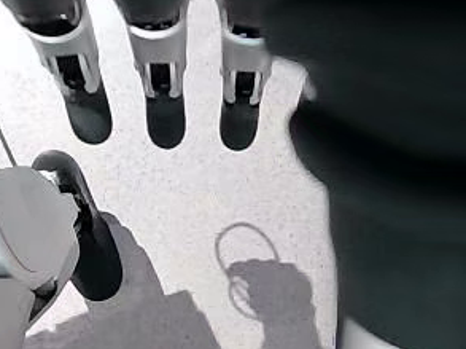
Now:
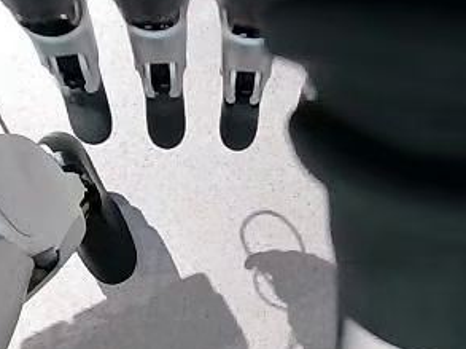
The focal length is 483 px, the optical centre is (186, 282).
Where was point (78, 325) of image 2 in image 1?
[60, 337]
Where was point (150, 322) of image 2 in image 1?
[130, 339]
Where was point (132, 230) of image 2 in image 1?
[119, 244]
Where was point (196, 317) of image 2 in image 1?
[175, 337]
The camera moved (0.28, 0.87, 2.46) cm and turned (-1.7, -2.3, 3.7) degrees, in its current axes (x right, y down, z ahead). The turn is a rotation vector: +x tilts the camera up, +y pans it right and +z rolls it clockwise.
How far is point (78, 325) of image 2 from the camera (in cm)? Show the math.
In image 1: (60, 337)
Lens distortion: small
Without the rotation = (60, 337) rotated by (1.7, 2.3, -3.7) degrees = (84, 329)
Parallax in x = 84 − 78 = 6 px, too small to triangulate
Estimated depth ≈ 65.8 cm
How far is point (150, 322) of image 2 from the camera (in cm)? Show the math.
In image 1: (130, 339)
Lens distortion: small
Without the rotation = (130, 339) rotated by (1.7, 2.3, -3.7) degrees = (153, 327)
Parallax in y = 327 − 322 = 5 px, too small to triangulate
Estimated depth ≈ 66.3 cm
